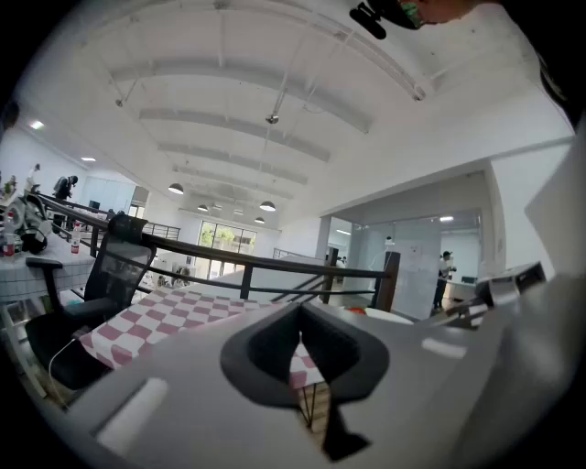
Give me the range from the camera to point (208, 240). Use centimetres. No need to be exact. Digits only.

486

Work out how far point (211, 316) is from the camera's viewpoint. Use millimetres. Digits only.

536

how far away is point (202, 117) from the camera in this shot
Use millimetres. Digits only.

2218

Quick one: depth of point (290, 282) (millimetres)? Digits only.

2514

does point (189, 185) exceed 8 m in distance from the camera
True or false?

False

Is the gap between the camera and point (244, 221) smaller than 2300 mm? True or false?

False

